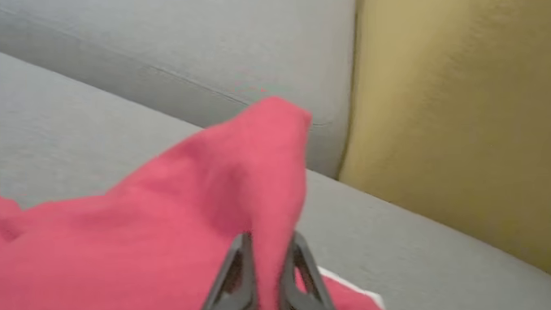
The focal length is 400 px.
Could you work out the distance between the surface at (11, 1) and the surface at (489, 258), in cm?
They're about 61.4 centimeters apart.

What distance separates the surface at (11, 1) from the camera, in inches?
19.4 inches or so.

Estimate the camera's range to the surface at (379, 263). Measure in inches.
About 12.1 inches from the camera.

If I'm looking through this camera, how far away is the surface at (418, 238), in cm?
Close to 35.5 centimeters.

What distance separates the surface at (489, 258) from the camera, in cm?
Depth: 38.1 centimeters.

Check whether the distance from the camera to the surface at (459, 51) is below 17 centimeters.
No.

